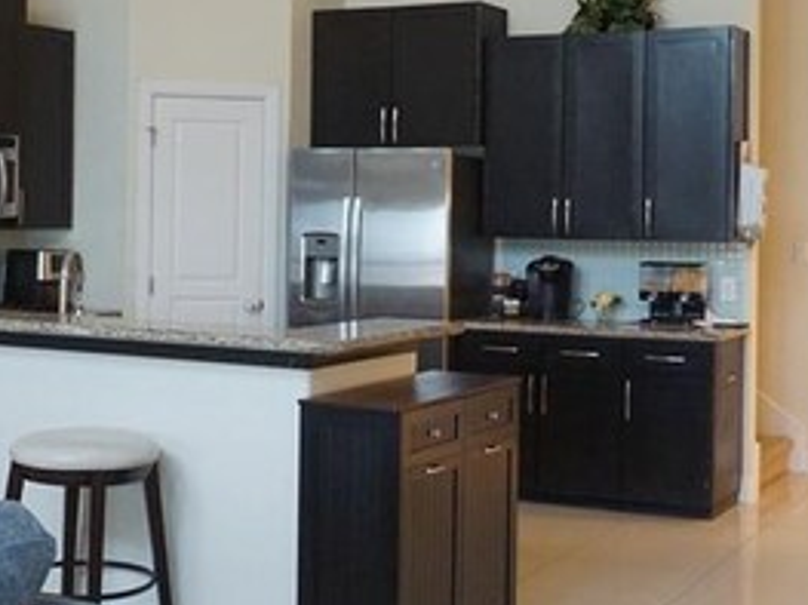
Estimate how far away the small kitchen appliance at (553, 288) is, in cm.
762.1
